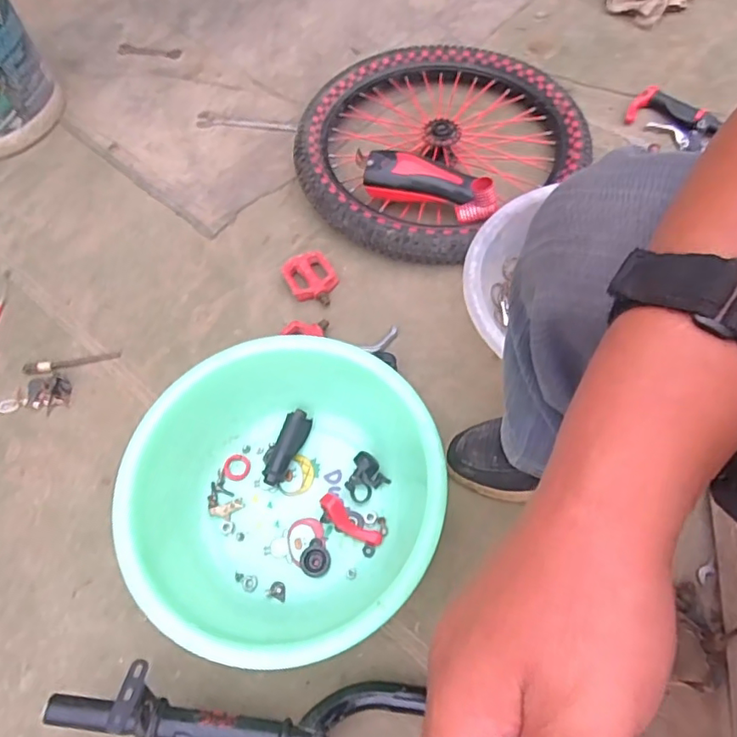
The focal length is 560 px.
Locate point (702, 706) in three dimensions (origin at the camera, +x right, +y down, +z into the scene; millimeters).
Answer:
(346, 349, 582)

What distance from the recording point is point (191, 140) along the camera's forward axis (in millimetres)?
1072

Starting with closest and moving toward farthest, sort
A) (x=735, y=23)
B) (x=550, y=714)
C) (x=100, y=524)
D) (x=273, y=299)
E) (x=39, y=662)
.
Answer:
(x=550, y=714)
(x=39, y=662)
(x=100, y=524)
(x=273, y=299)
(x=735, y=23)

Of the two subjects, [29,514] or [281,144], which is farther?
[281,144]

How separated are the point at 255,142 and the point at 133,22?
0.514 metres

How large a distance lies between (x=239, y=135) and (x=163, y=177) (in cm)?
16.7

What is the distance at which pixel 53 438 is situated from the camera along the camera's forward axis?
774 millimetres

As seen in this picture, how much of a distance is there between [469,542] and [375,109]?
2.548ft

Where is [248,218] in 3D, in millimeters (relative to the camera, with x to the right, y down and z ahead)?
(-206, -257, 965)

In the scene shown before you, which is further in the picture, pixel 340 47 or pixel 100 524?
pixel 340 47

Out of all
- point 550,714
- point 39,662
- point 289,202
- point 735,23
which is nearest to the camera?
point 550,714

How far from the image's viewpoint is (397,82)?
111.0cm

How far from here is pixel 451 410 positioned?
2.540 ft

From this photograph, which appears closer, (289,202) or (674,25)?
(289,202)

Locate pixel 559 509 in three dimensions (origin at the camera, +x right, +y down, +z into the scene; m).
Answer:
(0.064, 0.047, 0.187)

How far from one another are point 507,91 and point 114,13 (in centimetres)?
92.1

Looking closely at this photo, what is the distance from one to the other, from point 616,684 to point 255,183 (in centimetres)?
99.3

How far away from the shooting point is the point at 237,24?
4.165 feet

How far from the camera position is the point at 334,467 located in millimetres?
735

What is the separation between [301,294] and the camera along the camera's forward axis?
854mm

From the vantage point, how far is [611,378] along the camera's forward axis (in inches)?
7.98

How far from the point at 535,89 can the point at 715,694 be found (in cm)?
93.7

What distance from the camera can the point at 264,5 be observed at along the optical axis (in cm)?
131.4
